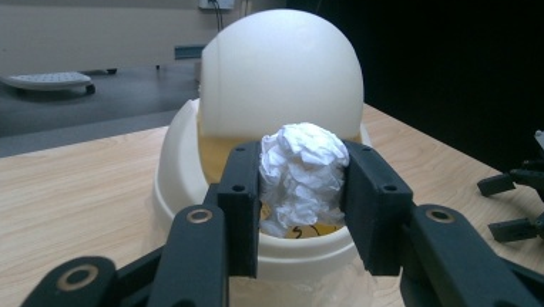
Next, the distance between the surface at (427,78) and the surface at (301,158). Tell me briefly.
Roughly 112.6 centimetres.
Let me know the depth of the surface at (237,245). Tell me briefly.
About 7.8 centimetres.
Depth estimate for the surface at (242,26), please. Answer in a sentence.
That's 14.7 centimetres.
